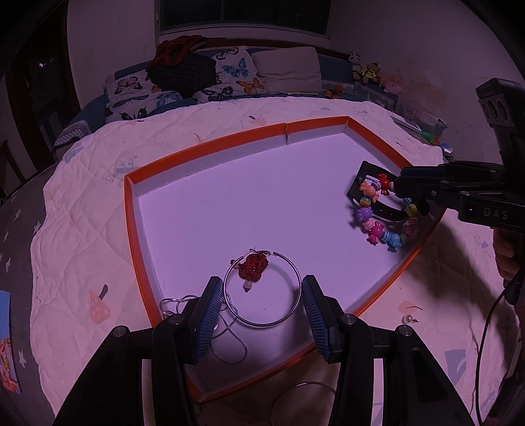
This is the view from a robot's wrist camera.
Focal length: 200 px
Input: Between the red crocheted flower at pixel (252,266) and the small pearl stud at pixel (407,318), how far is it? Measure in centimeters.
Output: approximately 13.4 centimeters
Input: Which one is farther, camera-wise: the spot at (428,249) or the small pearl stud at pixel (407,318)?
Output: the spot at (428,249)
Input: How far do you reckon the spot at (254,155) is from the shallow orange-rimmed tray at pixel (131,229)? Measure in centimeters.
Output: approximately 14.9 centimeters
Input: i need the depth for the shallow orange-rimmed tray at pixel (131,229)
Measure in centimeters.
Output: approximately 12.4 centimeters
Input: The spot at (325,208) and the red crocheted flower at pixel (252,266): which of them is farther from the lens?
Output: the spot at (325,208)
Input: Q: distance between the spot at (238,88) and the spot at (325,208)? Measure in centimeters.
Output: approximately 139.0 centimeters
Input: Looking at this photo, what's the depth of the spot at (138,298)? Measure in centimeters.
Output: approximately 12.1 centimeters
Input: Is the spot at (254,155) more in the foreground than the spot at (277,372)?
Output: no
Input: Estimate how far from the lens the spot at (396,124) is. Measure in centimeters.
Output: approximately 40.2 centimeters
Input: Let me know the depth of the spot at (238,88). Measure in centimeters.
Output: approximately 115.9 centimeters
